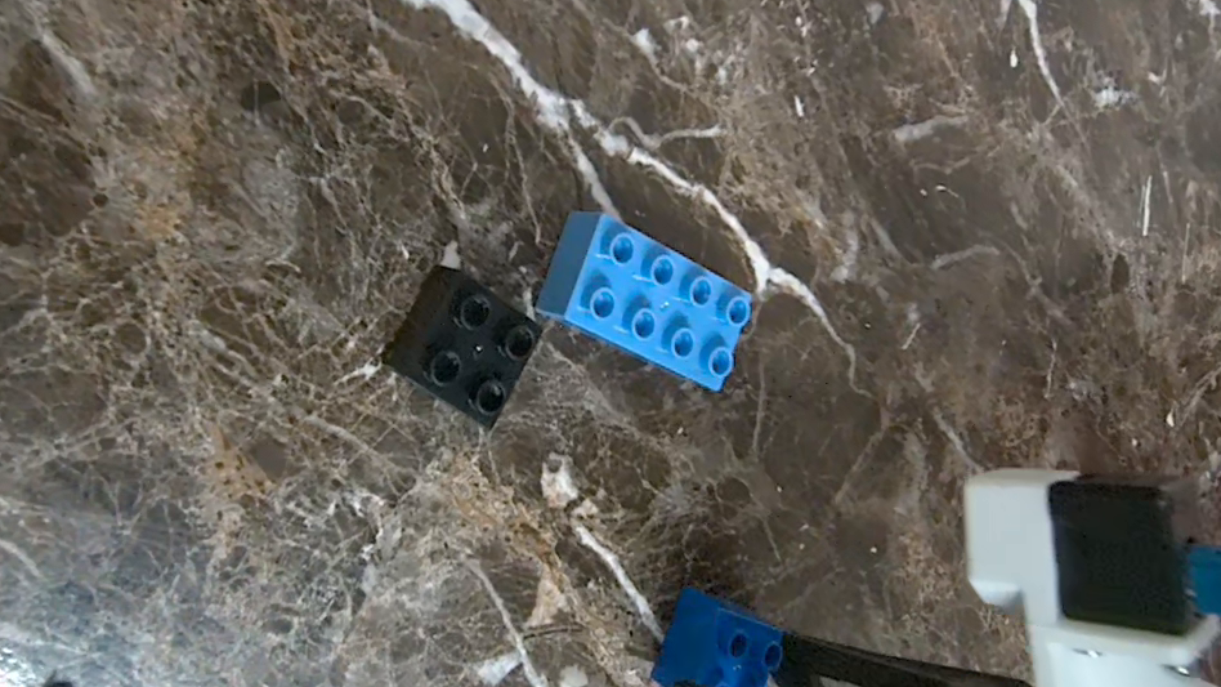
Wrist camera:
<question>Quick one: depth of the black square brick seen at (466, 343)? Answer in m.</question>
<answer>Around 0.237 m.</answer>
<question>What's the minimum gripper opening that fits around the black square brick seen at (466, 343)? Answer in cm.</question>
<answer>Around 3.6 cm.</answer>
